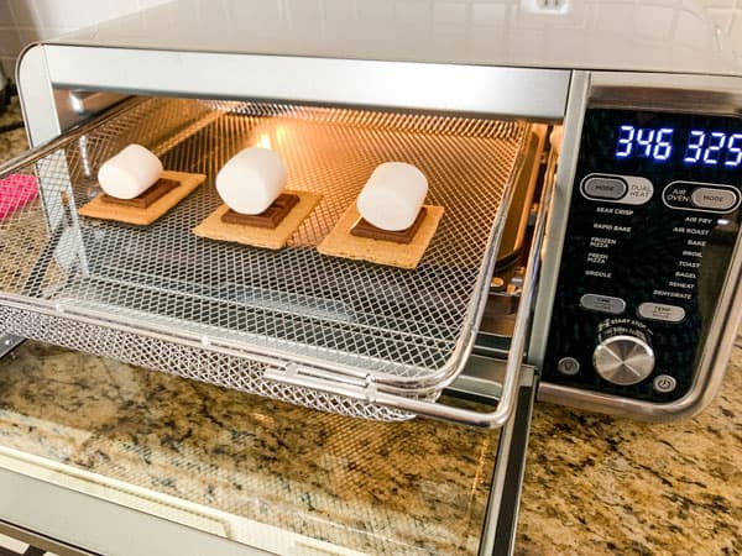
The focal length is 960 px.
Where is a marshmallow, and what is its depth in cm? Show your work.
Pixel: (251, 181)
Endpoints: (224, 202), (280, 157)
Size in the image = √((280 - 224)² + (202 - 157)²) = 72 px
Real size ≈ 4.6 cm
Distance from the camera = focal length × real size / size in the image = 960 × 4.6 / 72 = 61.3 cm
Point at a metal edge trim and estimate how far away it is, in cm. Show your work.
Pixel: (315, 80)
Endpoints: (52, 66), (564, 95)
Size in the image = √((564 - 52)² + (95 - 66)²) = 513 px
Real size ≈ 29.5 cm
Distance from the camera = focal length × real size / size in the image = 960 × 29.5 / 513 = 55.2 cm
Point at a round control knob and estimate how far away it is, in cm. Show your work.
Pixel: (623, 355)
Endpoints: (599, 340), (651, 372)
Size in the image = √((651 - 599)² + (372 - 340)²) = 61 px
Real size ≈ 3.5 cm
Distance from the camera = focal length × real size / size in the image = 960 × 3.5 / 61 = 55.1 cm
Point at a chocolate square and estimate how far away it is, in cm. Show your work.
Pixel: (265, 215)
Endpoints: (223, 221), (298, 200)
Size in the image = √((298 - 223)² + (221 - 200)²) = 78 px
Real size ≈ 5.2 cm
Distance from the camera = focal length × real size / size in the image = 960 × 5.2 / 78 = 64.0 cm
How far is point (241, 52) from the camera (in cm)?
56.2
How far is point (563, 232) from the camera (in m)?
0.542
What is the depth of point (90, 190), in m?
0.676
